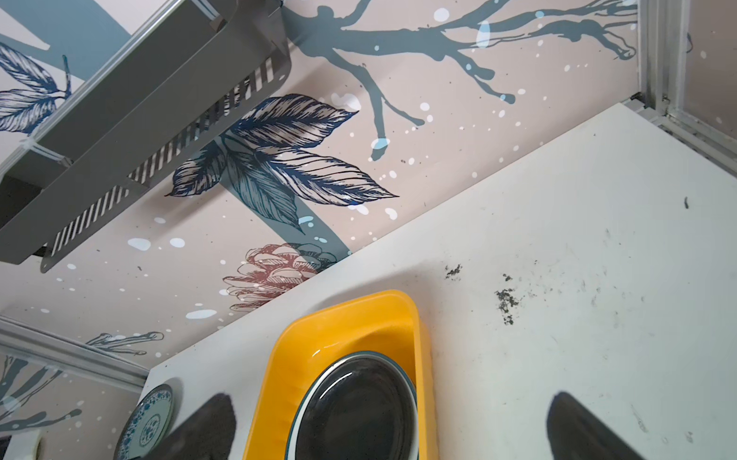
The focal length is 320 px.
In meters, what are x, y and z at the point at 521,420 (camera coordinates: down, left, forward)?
(0.185, -0.161, 0.321)

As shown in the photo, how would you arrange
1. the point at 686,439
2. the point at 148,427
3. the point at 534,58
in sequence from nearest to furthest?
the point at 686,439 → the point at 534,58 → the point at 148,427

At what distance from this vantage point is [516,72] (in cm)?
45.1

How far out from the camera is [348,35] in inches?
16.26

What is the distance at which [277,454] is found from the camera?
0.435 m

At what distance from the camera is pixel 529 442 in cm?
30.7

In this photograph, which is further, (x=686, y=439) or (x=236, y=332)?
(x=236, y=332)

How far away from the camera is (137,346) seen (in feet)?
2.565

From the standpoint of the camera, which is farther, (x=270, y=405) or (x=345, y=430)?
(x=270, y=405)

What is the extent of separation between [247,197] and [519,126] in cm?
47.0

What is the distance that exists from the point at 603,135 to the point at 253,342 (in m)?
0.699

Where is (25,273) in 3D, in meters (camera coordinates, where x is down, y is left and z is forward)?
(0.073, 0.614, 0.618)

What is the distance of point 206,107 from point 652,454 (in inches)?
18.77

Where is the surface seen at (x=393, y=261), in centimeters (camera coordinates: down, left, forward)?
(5.1, -4.7, 55.3)

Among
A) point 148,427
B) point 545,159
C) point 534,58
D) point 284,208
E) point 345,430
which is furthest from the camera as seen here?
point 148,427

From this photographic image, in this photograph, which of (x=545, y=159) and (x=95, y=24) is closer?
(x=95, y=24)

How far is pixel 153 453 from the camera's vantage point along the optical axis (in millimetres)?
73

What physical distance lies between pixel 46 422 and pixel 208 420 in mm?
899

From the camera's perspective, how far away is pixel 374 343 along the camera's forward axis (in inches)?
18.70

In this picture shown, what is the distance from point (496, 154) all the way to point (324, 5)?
338 millimetres

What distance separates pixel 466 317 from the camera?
1.374ft

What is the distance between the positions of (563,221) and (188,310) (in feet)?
2.443

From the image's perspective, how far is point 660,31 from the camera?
400mm
